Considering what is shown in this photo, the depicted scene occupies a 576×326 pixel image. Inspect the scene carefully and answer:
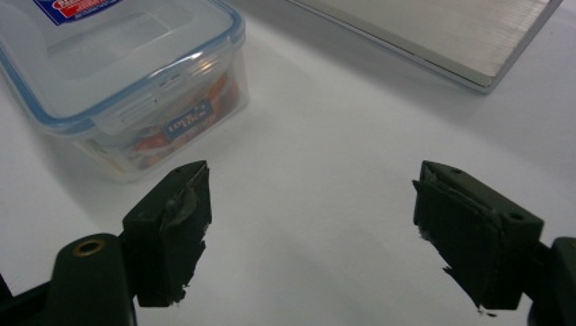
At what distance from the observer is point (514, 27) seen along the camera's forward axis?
243 mm

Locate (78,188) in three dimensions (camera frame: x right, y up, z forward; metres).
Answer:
(-0.140, -0.017, 0.196)

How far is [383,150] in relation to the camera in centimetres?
20.4

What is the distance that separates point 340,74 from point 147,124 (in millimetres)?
152

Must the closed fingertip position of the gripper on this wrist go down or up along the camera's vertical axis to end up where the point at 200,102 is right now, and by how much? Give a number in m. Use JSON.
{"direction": "up", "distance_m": 0.046}

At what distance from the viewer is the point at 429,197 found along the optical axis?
0.090 meters

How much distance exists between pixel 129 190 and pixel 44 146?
83mm

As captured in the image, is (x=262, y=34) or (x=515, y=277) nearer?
(x=515, y=277)

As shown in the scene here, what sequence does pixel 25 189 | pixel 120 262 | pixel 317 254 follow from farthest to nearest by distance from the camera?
pixel 25 189, pixel 317 254, pixel 120 262

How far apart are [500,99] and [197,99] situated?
223mm

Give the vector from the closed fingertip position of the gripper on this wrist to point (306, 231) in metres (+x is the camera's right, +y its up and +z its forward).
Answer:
(0.002, -0.035, 0.064)

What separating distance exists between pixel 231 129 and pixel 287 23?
0.433 ft

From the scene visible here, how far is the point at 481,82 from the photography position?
0.728 ft

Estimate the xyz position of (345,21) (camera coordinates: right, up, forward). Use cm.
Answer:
(5.2, 12.7, 26.5)

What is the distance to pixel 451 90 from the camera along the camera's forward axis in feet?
0.753

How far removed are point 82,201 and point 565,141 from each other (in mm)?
327

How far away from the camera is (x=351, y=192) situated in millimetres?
189

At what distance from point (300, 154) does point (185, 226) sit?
0.134 meters

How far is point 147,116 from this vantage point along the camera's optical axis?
0.171 m

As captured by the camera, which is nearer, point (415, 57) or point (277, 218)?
point (277, 218)

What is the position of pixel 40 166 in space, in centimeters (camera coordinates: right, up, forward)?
(-17.3, -0.3, 20.5)

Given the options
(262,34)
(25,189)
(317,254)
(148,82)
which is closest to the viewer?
(148,82)

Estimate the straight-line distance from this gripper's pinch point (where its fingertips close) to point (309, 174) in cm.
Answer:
8.4

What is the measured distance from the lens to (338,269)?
165 millimetres

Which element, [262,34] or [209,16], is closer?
[209,16]

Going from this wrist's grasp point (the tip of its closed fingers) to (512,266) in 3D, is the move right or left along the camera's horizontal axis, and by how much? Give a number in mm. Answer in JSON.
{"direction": "right", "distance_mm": 43}

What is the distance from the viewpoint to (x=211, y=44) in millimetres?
162
